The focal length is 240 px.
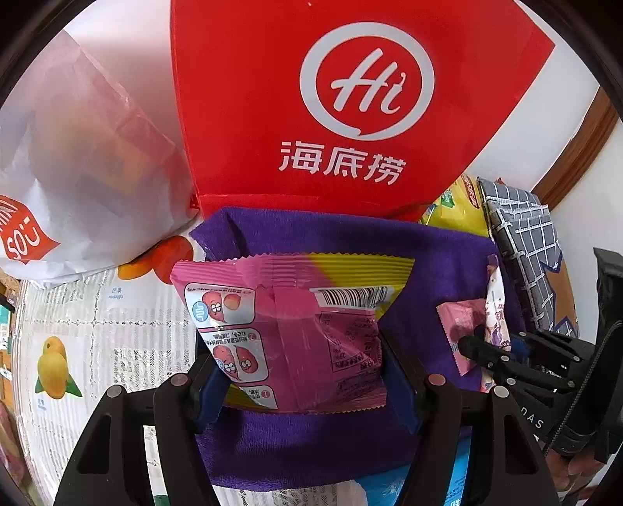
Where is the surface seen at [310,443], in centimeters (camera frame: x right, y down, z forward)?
(0.3, 12.9, 14.5)

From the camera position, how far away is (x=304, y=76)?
0.10 m

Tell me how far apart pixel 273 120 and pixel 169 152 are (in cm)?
10.8

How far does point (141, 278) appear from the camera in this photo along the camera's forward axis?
0.595ft

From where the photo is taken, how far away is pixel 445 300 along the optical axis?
226 mm

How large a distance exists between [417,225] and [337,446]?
0.21 meters

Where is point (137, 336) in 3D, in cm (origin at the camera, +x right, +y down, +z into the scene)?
(-14.3, 5.6, 15.9)

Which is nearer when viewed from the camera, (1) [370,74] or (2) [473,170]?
(1) [370,74]

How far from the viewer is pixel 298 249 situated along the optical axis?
0.22 meters

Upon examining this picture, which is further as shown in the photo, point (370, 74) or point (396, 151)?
point (396, 151)

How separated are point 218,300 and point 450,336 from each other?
0.692 feet

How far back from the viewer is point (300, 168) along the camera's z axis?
165 millimetres

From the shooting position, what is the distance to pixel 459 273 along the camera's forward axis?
24.3 cm

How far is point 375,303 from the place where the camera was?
99 millimetres

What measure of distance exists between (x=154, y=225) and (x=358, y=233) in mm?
186

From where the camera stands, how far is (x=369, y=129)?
135mm

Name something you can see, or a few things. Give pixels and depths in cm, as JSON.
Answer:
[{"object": "purple cloth", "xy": [435, 253], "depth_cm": 24.0}, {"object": "red paper bag", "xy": [343, 109], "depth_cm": 12.1}, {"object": "pink-and-yellow snack bag", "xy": [295, 331], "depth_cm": 8.5}]

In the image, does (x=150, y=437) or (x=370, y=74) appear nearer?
(x=370, y=74)
